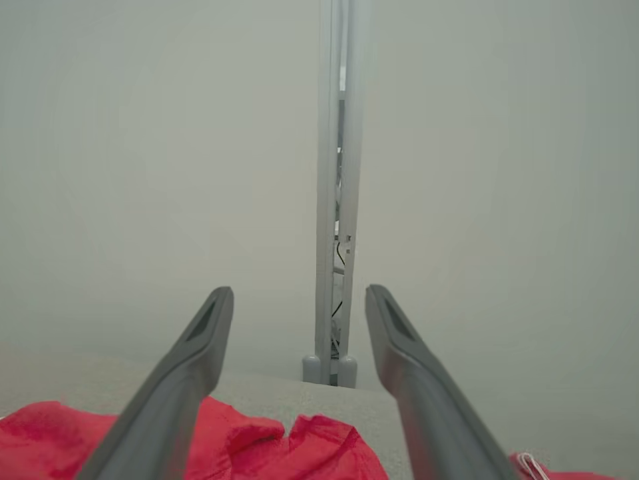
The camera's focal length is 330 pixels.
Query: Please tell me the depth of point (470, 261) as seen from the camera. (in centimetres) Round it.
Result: around 61 centimetres
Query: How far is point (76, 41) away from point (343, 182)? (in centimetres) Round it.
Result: around 58 centimetres
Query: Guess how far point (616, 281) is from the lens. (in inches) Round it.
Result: around 23 inches
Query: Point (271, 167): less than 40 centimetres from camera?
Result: no
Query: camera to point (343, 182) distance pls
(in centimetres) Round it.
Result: around 61 centimetres
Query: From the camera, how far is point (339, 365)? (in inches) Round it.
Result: around 27 inches
